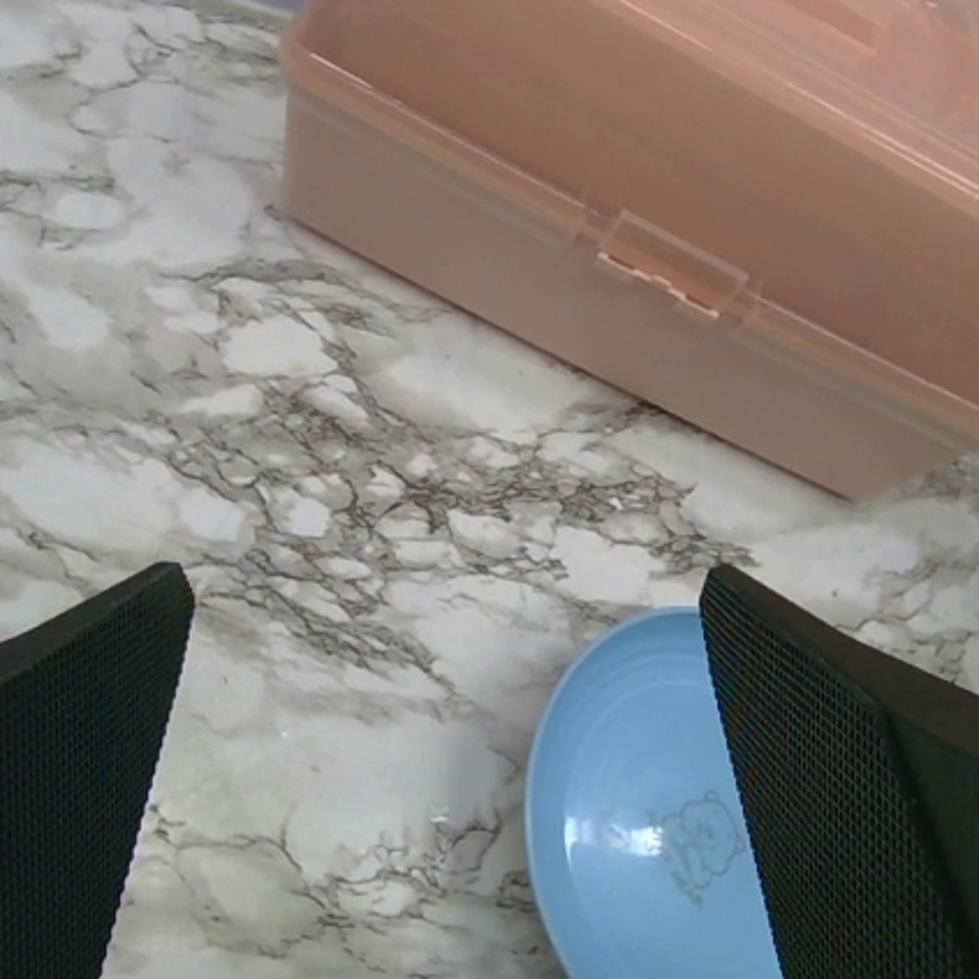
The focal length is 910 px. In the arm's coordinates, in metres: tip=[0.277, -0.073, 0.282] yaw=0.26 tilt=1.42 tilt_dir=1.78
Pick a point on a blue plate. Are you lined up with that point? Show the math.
Blue plate: at (649, 894)
Spot straight below the gripper: (253, 839)
Error right in the picture ≈ 0.165 m
Error up in the picture ≈ -0.018 m
Picture right, in the arm's axes = (cos(yaw), sin(yaw)) = (cos(0.26), sin(0.26)) = (0.966, 0.257)
Picture up, in the arm's axes = (-sin(yaw), cos(yaw)) = (-0.257, 0.966)
Move = error right · picture right + error up · picture up = 0.165 · (0.966, 0.257) + (-0.018) · (-0.257, 0.966) = (0.164, 0.025) m
New position = tip + move = (0.277, -0.073) + (0.164, 0.025) = (0.441, -0.048) m
Distance to move = √(0.164² + 0.025²) = 0.166 m
Lined up (within 0.02 m)? 0.166 ≥ 0.02, so no
